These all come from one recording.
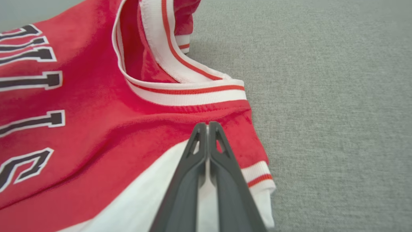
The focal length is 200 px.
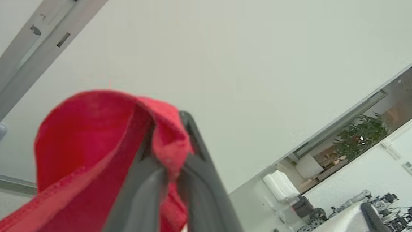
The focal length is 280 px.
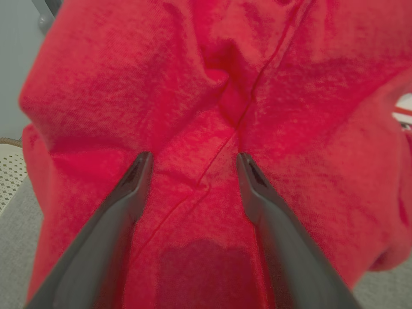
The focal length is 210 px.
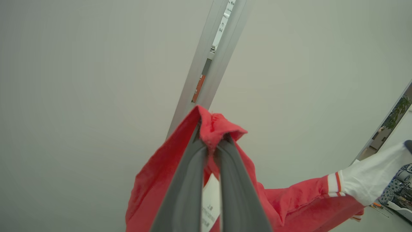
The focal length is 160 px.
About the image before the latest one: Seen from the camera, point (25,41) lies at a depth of 376 millimeters.
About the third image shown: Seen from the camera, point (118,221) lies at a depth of 70 millimeters.
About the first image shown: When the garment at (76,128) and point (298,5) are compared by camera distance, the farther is point (298,5).
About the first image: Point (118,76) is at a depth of 154 millimeters.
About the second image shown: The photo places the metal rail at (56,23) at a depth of 447 millimeters.
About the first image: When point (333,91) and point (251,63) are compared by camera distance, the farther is point (251,63).
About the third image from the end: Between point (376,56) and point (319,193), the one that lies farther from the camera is point (319,193).
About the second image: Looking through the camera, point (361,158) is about 3910 millimeters away.
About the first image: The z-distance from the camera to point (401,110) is 143 millimeters.
